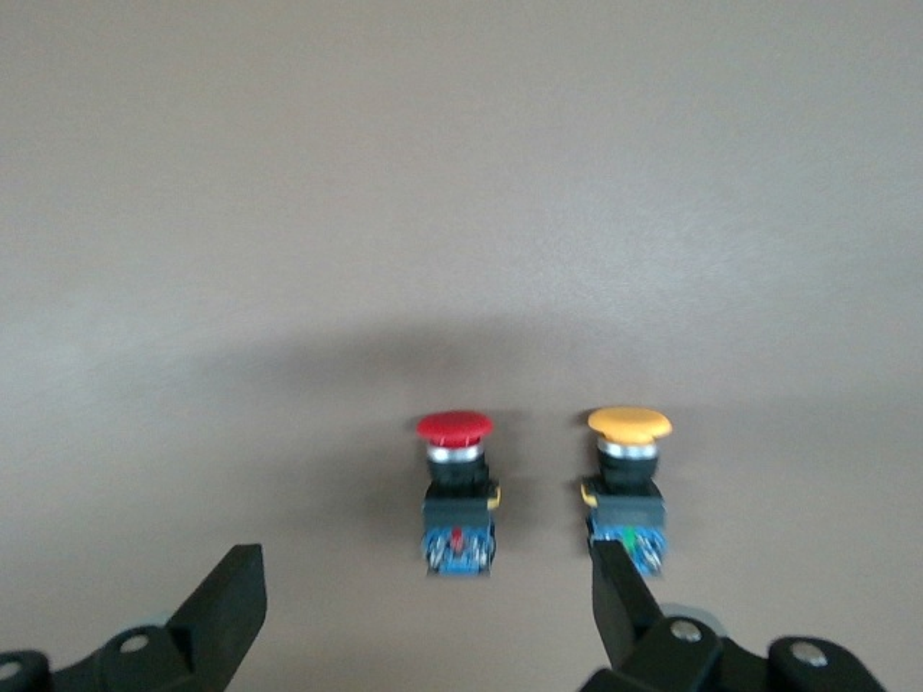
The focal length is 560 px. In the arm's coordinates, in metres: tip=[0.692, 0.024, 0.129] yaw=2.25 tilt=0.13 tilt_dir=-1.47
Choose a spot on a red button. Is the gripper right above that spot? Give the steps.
Red button: pixel (457, 489)
Where the gripper would land: (464, 462)
Error right in the image ≈ -0.003 m
Error up in the image ≈ -0.014 m
Image right, in the arm's axes = (cos(yaw), sin(yaw)) = (cos(2.25), sin(2.25)) = (-0.628, 0.778)
Image up, in the arm's axes = (-sin(yaw), cos(yaw)) = (-0.778, -0.628)
Move = error right × image right + error up × image up = -0.003 × (-0.628, 0.778) + (-0.014) × (-0.778, -0.628) = (0.013, 0.006) m
Goal = tip + move = (0.692, 0.024) + (0.013, 0.006) = (0.705, 0.030) m
Length of the move = √(0.013² + 0.006²) = 0.014 m
Lined up (within 0.02 m)? 0.014 < 0.02, so yes
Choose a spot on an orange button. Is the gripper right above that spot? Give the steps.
Orange button: pixel (630, 483)
Where the gripper would land: (464, 462)
Error right in the image ≈ 0.079 m
Error up in the image ≈ -0.009 m
Image right, in the arm's axes = (cos(yaw), sin(yaw)) = (cos(2.25), sin(2.25)) = (-0.628, 0.778)
Image up, in the arm's axes = (-sin(yaw), cos(yaw)) = (-0.778, -0.628)
Move = error right × image right + error up × image up = 0.079 × (-0.628, 0.778) + (-0.009) × (-0.778, -0.628) = (-0.043, 0.067) m
Goal = tip + move = (0.692, 0.024) + (-0.043, 0.067) = (0.649, 0.091) m
Length of the move = √((-0.043)² + 0.067²) = 0.080 m
Lined up (within 0.02 m)? 0.080 ≥ 0.02, so no
